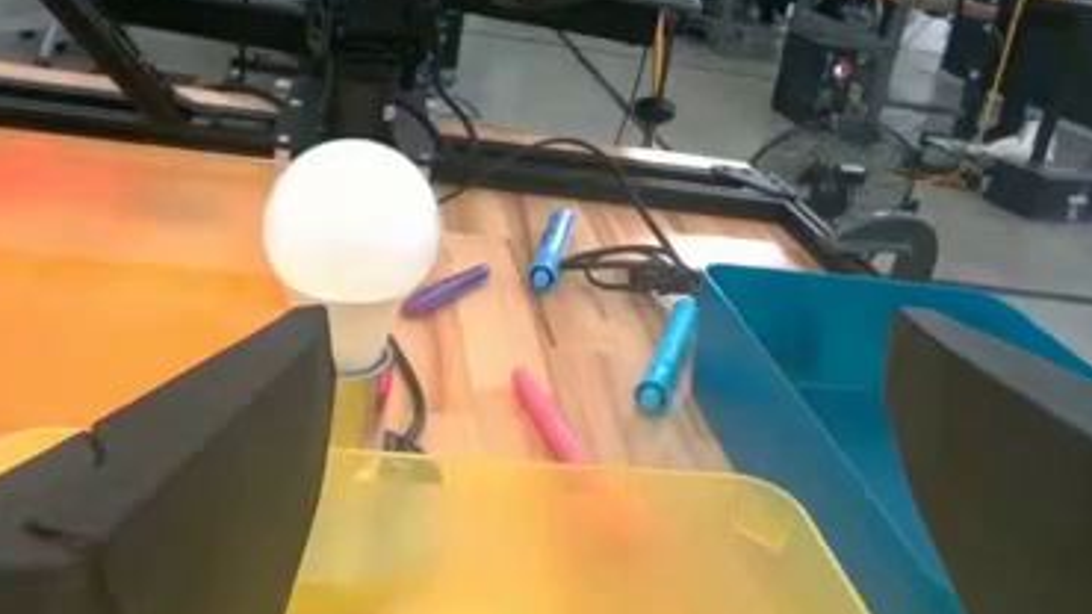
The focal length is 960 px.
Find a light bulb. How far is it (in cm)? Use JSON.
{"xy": [352, 219], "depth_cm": 30.3}
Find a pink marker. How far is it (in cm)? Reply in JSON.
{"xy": [529, 397], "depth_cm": 47.2}
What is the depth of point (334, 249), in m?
0.299
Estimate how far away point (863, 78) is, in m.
5.436
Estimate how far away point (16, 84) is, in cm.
76.1
